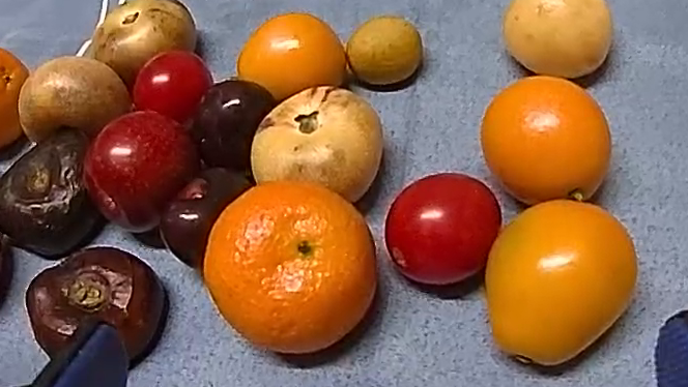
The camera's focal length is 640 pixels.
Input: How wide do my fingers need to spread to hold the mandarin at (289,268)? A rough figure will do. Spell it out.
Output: four centimetres
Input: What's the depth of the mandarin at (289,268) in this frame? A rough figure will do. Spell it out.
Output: fifteen centimetres
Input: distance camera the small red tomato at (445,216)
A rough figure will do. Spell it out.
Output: sixteen centimetres
